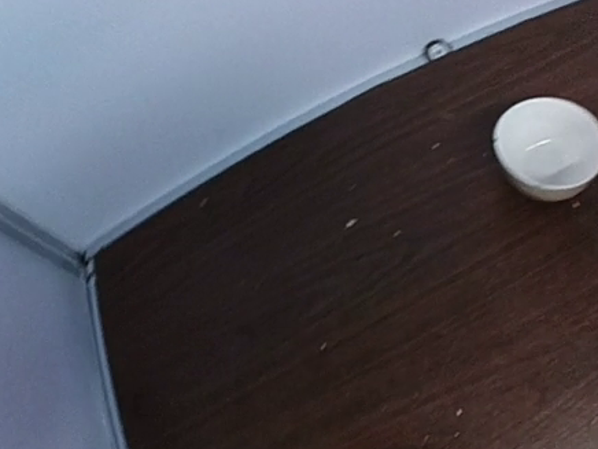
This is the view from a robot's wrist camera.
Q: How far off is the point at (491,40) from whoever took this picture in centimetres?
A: About 58.3 cm from the camera.
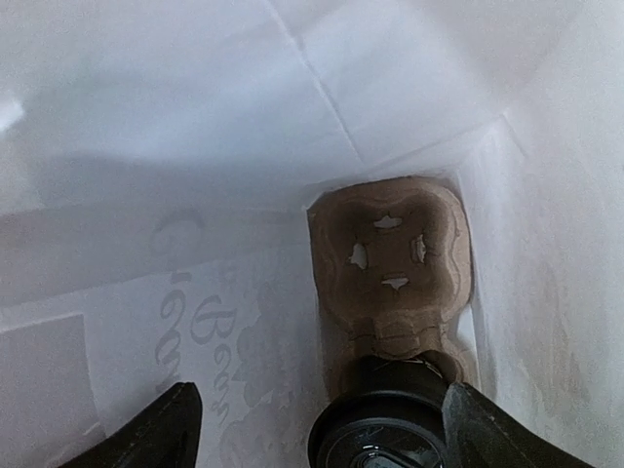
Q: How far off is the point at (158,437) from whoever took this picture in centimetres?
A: About 6.9 cm from the camera.
